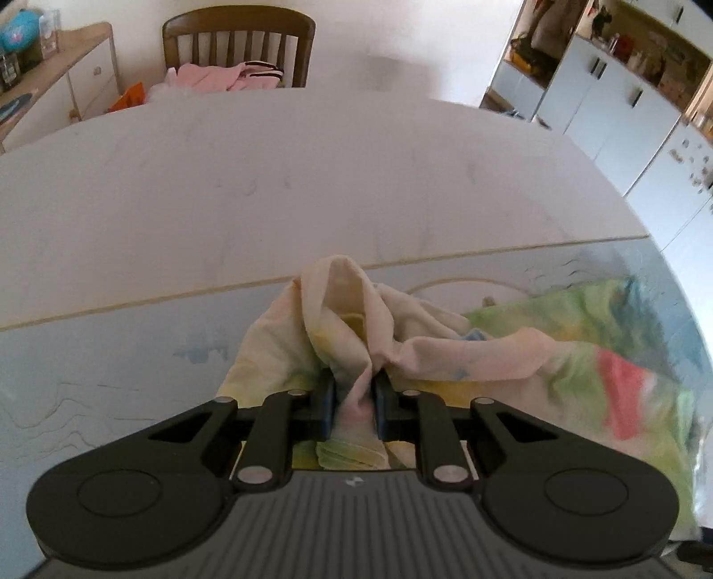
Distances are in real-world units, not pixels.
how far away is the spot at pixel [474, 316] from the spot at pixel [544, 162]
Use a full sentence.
Taking depth into account, the spot at pixel [544, 162] and the spot at pixel [474, 316] are 304 millimetres apart.
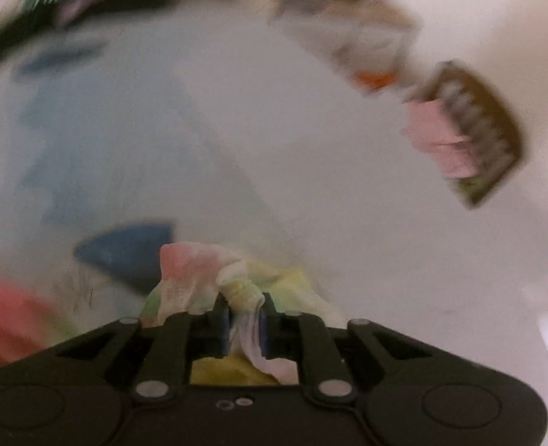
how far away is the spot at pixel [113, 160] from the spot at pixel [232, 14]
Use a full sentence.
Taking depth into account, the spot at pixel [232, 14] and the spot at pixel [113, 160] are 497 millimetres apart.
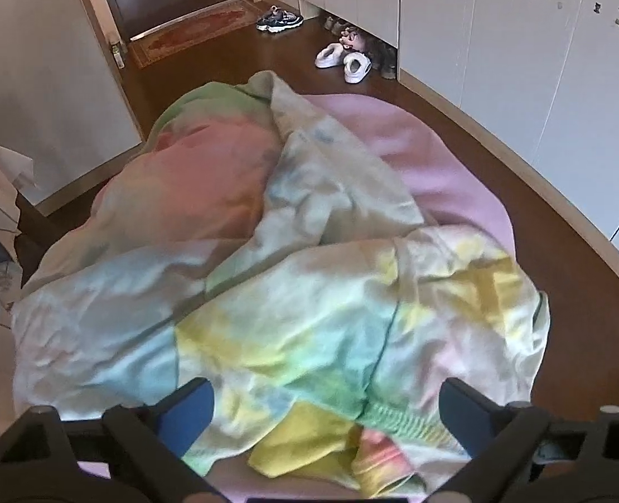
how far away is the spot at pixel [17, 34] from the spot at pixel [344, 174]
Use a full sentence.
Taking depth into account, the spot at pixel [344, 174] and the spot at pixel [17, 34] are 1510 millimetres apart.
